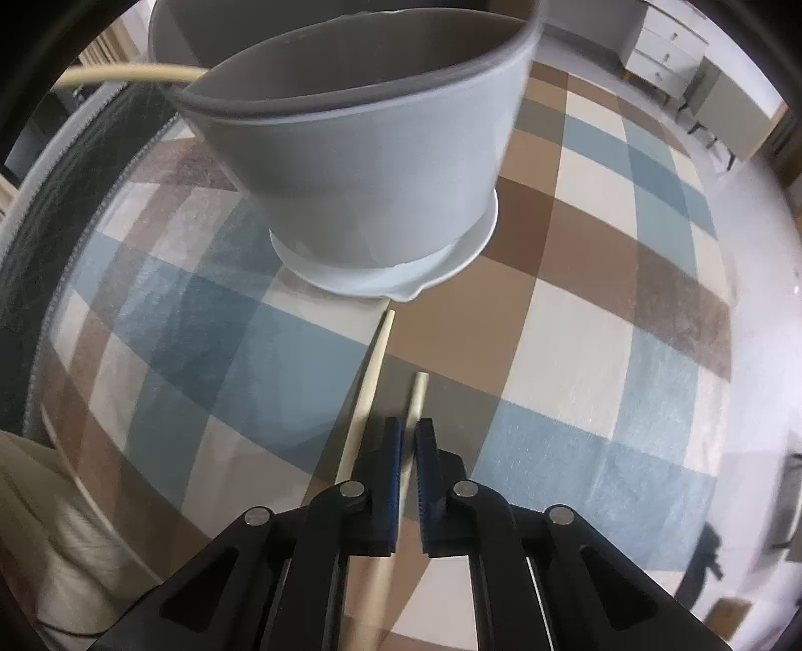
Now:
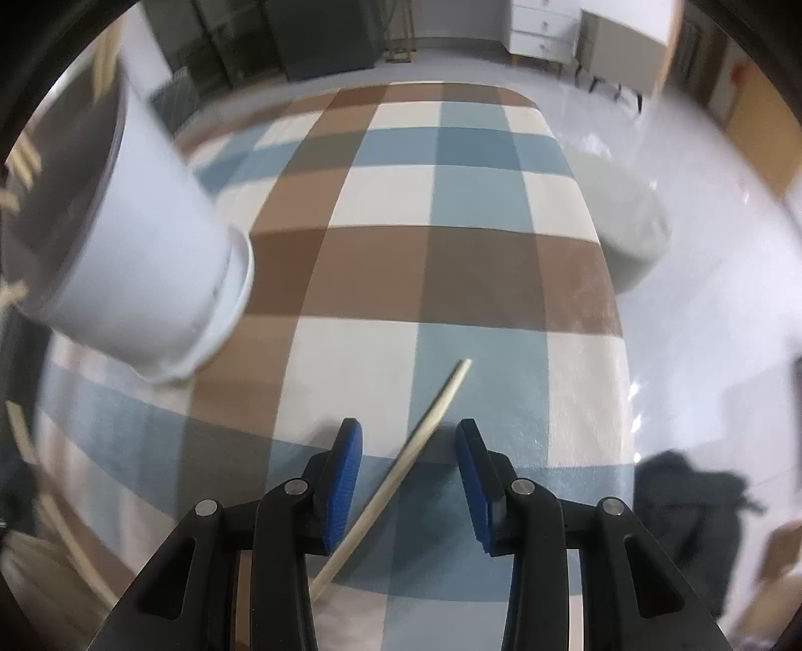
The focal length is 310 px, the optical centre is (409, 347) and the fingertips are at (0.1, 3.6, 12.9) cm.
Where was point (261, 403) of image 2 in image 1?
[495, 357]
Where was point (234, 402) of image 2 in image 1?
[461, 347]
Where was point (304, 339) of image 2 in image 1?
[540, 304]
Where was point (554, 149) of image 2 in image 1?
[705, 208]
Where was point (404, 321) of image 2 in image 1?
[624, 319]
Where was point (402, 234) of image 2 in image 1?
[618, 239]
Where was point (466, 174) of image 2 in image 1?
[656, 204]
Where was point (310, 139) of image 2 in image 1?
[527, 101]
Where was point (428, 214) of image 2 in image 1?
[635, 230]
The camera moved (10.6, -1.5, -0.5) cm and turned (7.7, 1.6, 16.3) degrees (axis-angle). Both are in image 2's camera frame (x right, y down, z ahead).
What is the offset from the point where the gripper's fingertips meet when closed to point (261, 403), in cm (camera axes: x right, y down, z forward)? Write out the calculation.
In image 1: (495, 357)
Lens distortion: too large to triangulate
Depth ≈ 13.5 cm
Right of the camera ≈ -7.1 cm
Down from the camera ≈ 2.7 cm
Offset = (right, down, depth) − fingertips = (-7.1, 2.7, 13.5) − (0.1, 3.6, 12.9) = (-7.2, -0.9, 0.6) cm
Between the fingers? no
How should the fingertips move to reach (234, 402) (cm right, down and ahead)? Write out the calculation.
In image 1: (461, 347)
Lens distortion: too large to triangulate
Depth ≈ 13.6 cm
Right of the camera ≈ -8.8 cm
Down from the camera ≈ 2.8 cm
Offset = (right, down, depth) − fingertips = (-8.8, 2.8, 13.6) − (0.1, 3.6, 12.9) = (-8.9, -0.8, 0.7) cm
Between the fingers? no
